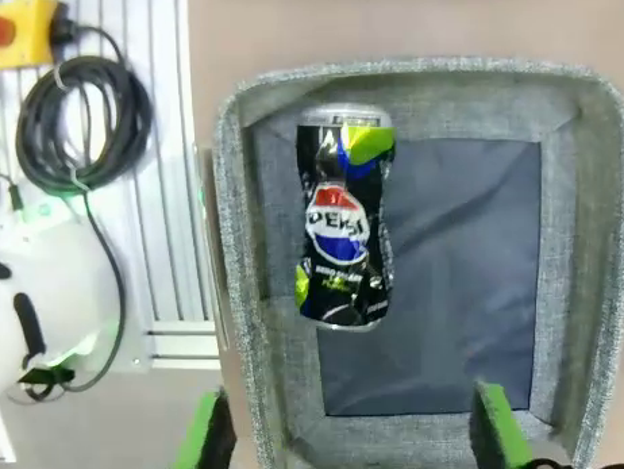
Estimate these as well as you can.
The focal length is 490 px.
Which one's further back, the point at column 143, row 145 or the point at column 559, row 110? Tell me briefly. Answer: The more distant is the point at column 143, row 145.
Quick one: depth of the point at column 419, row 50? Tell me briefly. Answer: It's roughly 30.3 cm from the lens.
The point at column 470, row 116 is it farther from camera than the point at column 373, row 138? Answer: yes
Estimate the distance from the camera to the black can at column 345, row 218. Tell me briefly. Answer: 27.2 cm or so.
I want to know how far the grey Can basket at column 601, row 214 is from the camera. Tell me briefly. Answer: 25.3 cm or so.
the point at column 431, row 431 further than 20 cm from cam Answer: yes
distance from camera to the point at column 143, row 126? Tell me briefly. Answer: Maybe 46.8 cm.
How far from the point at column 431, row 431 is the black can at column 345, row 218? Tell me briefly. Answer: About 18.7 cm.
